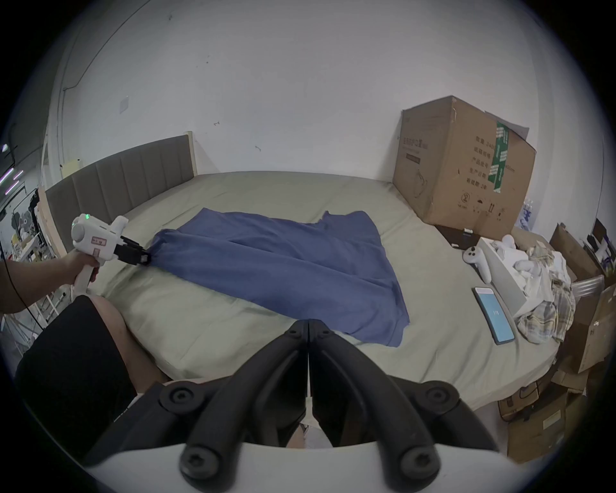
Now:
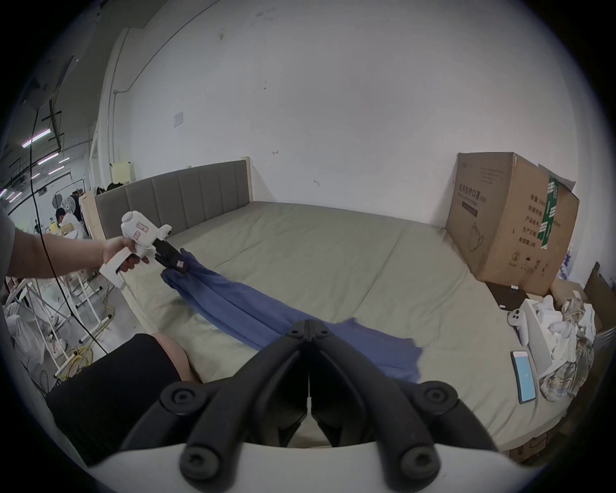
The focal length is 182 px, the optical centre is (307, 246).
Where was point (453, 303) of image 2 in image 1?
[396, 241]
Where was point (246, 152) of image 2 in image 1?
[188, 127]
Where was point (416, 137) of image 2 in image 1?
[357, 96]
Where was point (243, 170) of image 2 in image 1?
[185, 144]
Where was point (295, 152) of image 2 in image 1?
[235, 121]
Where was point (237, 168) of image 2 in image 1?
[180, 144]
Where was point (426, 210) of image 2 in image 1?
[371, 166]
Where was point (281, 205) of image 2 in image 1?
[224, 174]
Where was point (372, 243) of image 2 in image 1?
[310, 195]
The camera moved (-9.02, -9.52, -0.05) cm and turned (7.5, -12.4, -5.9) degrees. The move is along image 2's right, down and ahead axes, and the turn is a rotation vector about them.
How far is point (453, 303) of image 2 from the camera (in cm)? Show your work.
Same point in image 1: (396, 241)
Lens distortion: too large to triangulate
Depth by eye ≈ 41.6 cm
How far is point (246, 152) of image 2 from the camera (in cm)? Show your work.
Same point in image 1: (188, 127)
Lens distortion: too large to triangulate
Depth by eye ≈ 135.5 cm
